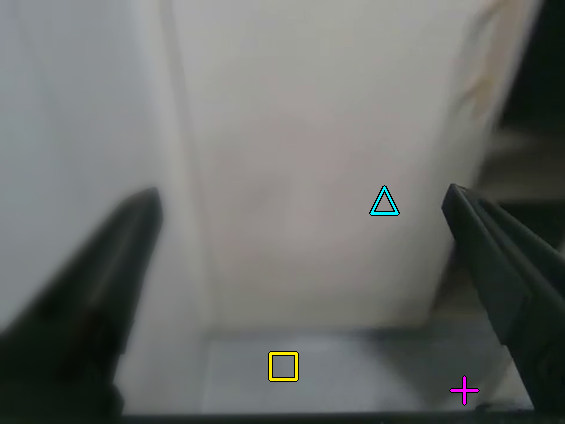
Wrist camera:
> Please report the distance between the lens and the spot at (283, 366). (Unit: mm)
777
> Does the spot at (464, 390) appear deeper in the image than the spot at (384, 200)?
Yep
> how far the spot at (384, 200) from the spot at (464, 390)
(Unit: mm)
471
